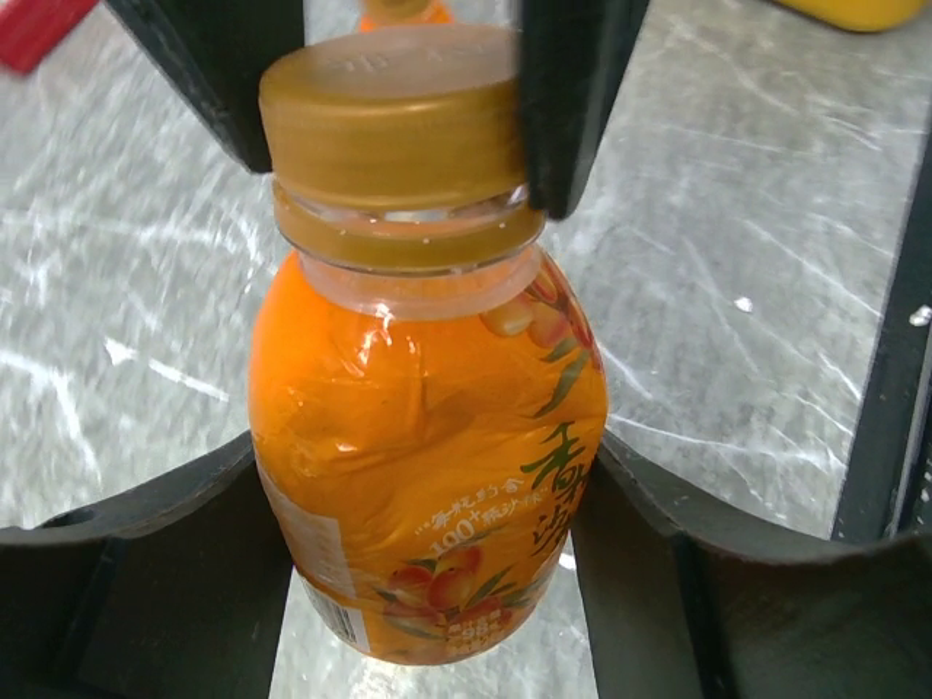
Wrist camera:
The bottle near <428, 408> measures five centimetres across.
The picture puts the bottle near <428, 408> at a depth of eight centimetres.
